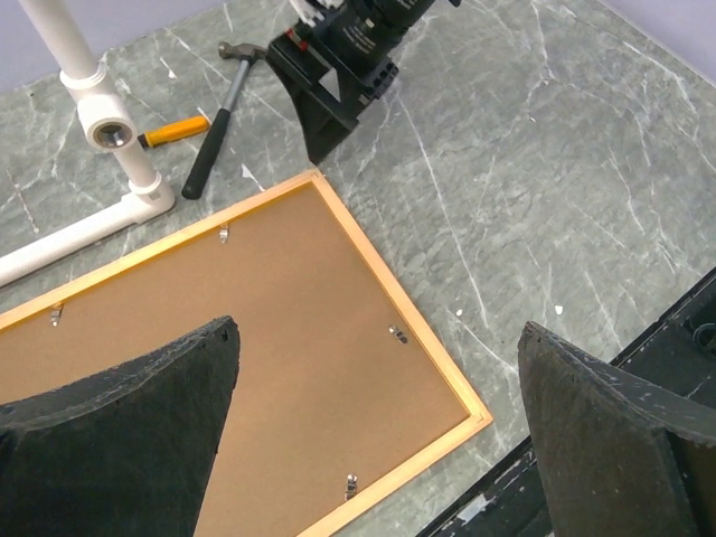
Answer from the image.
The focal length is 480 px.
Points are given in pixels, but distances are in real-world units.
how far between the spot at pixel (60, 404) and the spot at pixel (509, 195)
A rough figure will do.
54 centimeters

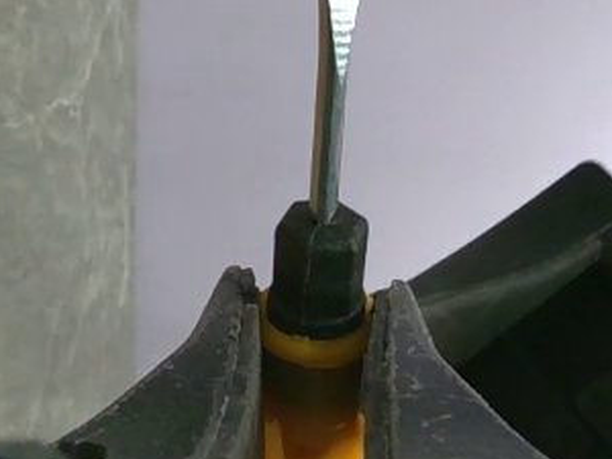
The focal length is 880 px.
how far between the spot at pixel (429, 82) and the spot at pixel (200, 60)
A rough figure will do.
23 centimeters

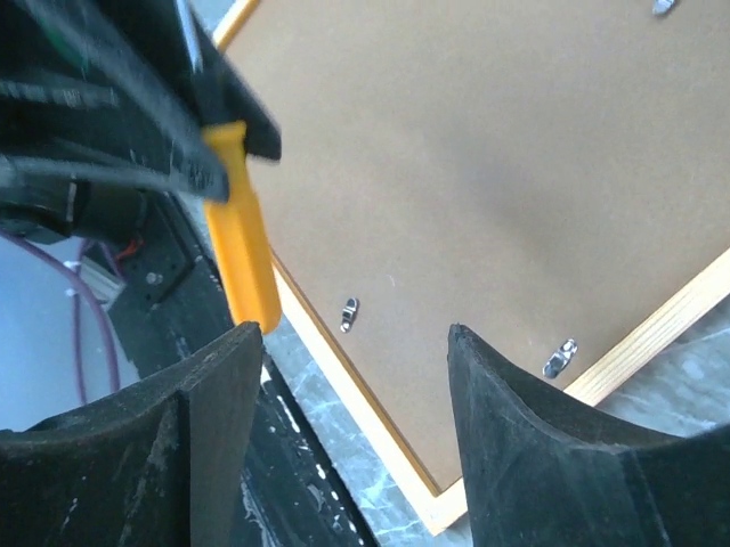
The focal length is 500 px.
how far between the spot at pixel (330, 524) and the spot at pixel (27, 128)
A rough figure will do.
29 centimeters

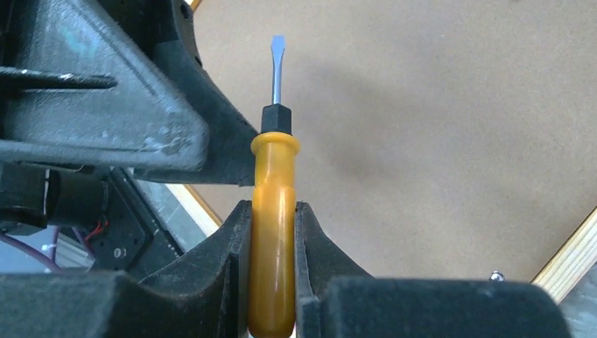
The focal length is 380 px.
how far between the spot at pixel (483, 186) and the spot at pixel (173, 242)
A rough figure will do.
29 centimeters

